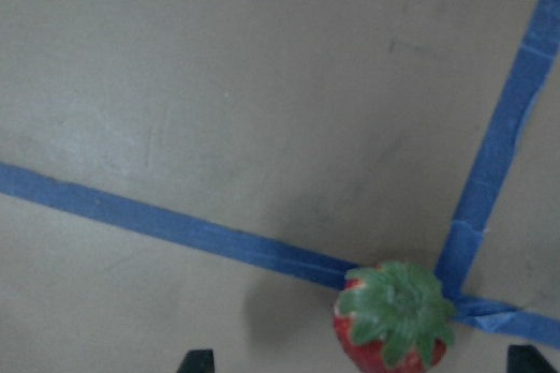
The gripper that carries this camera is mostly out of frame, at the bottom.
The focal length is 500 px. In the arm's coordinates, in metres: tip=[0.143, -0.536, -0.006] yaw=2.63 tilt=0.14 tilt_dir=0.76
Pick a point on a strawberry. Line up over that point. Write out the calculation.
Strawberry: at (391, 311)
Going straight down, the gripper lands at: (358, 360)
Offset right in the picture: about 0.008 m
Offset up in the picture: about 0.032 m
Picture right, in the arm's axes = (cos(yaw), sin(yaw)) = (cos(2.63), sin(2.63)) = (-0.872, 0.490)
Picture up, in the arm's axes = (-sin(yaw), cos(yaw)) = (-0.490, -0.872)
Move = offset right * picture right + offset up * picture up = 0.008 * (-0.872, 0.490) + 0.032 * (-0.490, -0.872) = (-0.023, -0.024) m
New position = tip + move = (0.143, -0.536) + (-0.023, -0.024) = (0.120, -0.560) m
Distance to move = sqrt((-0.023)^2 + (-0.024)^2) = 0.033 m
Lined up before moving (within 0.02 m)? 0.033 >= 0.02, so no
